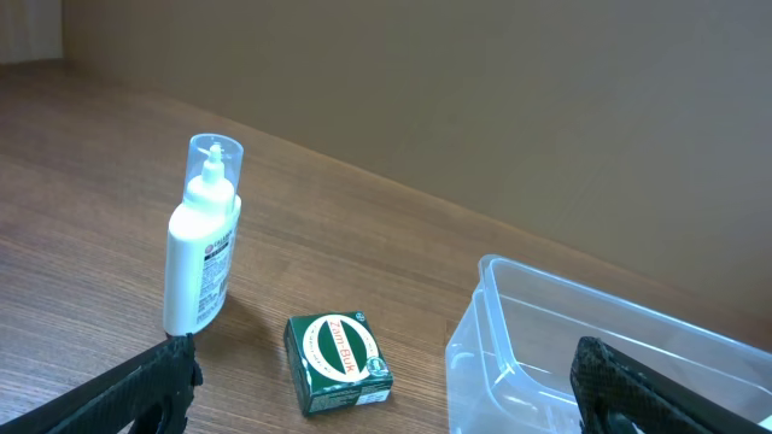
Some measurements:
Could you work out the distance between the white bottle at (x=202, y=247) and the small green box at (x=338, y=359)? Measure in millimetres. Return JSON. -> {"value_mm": 116}
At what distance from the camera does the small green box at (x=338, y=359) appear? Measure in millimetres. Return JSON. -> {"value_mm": 267}
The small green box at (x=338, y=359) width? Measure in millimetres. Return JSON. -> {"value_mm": 64}
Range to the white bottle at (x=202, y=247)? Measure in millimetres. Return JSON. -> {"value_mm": 232}
